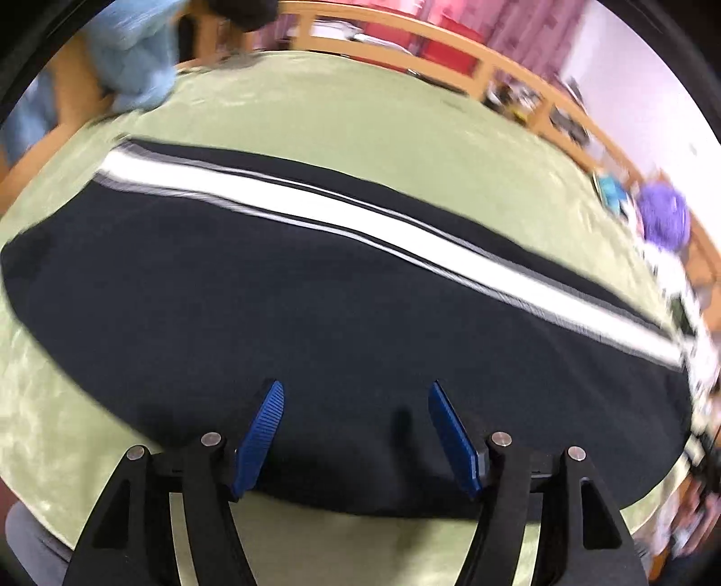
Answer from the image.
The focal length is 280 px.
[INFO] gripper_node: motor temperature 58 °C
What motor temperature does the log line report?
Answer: 58 °C
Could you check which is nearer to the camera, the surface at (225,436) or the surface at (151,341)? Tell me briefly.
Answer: I'd say the surface at (225,436).
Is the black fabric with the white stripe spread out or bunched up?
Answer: It is spread out mostly flat.
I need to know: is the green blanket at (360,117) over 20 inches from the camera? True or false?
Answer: False
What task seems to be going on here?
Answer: Handling cloth on a bed, perhaps folding it
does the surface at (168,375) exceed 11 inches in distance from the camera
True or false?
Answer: False
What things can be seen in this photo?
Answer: Dark striped fabric, green bedding, wooden bed rails, blue cloth, a purple ball-like item, pink curtains, gripper fingers
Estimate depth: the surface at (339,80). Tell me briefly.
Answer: Close to 19.7 inches.
